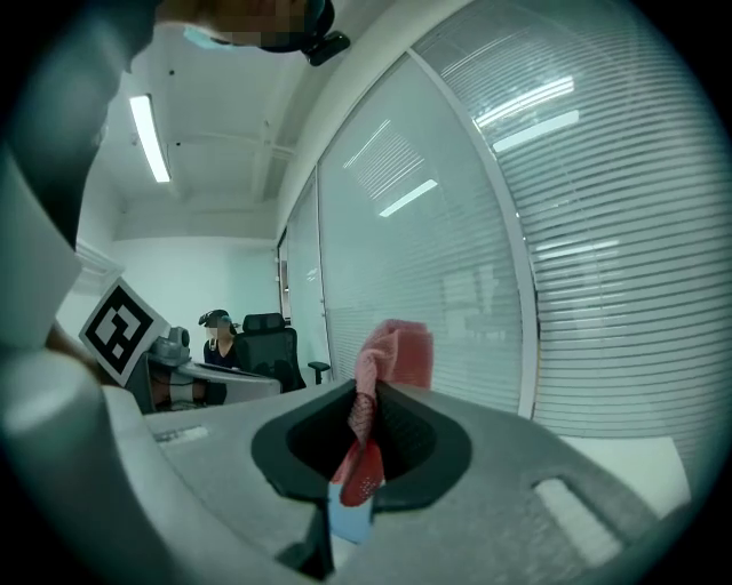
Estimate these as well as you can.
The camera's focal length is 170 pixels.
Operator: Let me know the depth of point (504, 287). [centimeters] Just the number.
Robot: 36.6
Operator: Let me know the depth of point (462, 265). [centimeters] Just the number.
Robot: 45.5
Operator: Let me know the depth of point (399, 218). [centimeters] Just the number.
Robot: 63.3
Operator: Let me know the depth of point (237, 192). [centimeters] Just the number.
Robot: 269.3
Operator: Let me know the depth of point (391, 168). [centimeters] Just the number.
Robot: 65.0
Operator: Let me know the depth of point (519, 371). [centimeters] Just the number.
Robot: 32.4
